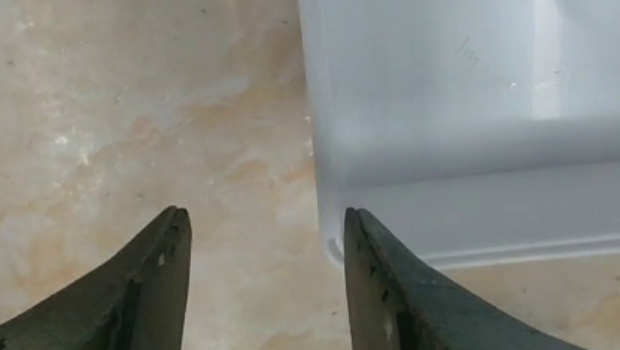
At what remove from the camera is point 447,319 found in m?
0.09

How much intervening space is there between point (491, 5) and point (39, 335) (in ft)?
0.48

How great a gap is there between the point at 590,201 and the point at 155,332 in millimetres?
148

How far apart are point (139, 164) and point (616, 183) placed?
0.14 meters

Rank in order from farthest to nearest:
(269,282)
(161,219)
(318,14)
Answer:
(269,282) → (318,14) → (161,219)

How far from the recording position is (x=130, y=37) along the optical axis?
0.18 m

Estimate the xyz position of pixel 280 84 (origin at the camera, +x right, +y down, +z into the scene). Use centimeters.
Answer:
(-0.9, -2.7, 18.9)

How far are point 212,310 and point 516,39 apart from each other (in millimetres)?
134

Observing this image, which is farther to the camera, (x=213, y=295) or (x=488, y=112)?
(x=213, y=295)

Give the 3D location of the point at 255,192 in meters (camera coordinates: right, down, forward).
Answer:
(-0.018, 0.006, 0.206)

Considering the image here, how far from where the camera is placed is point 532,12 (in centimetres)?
17.8

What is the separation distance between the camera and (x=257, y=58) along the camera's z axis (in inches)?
7.28

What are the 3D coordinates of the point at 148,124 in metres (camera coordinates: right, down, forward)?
(-0.050, -0.015, 0.194)

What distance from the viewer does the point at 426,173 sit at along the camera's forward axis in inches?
7.90

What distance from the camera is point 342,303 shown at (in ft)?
0.74

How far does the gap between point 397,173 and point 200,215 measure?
0.06 m

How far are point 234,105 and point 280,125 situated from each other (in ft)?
0.05

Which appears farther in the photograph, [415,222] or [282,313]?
[282,313]

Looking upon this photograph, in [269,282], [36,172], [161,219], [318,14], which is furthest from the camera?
[269,282]

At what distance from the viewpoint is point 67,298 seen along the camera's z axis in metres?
0.09

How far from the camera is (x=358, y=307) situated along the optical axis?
4.80 inches

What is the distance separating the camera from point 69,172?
20.0 cm

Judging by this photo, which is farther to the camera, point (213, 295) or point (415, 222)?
point (213, 295)
